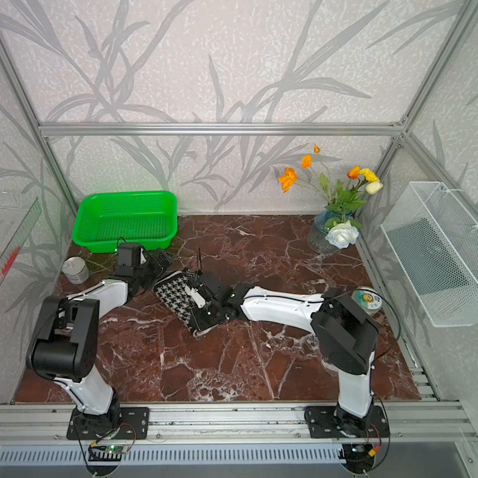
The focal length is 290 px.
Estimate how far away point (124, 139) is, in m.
1.009
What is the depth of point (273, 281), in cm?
103.9
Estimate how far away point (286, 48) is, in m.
0.808
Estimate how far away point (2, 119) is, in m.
0.829
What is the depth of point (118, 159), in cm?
107.1
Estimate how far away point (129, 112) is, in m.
0.940
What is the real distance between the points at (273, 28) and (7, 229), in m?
0.873
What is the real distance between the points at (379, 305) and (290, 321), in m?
0.478
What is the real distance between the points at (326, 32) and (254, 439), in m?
1.076
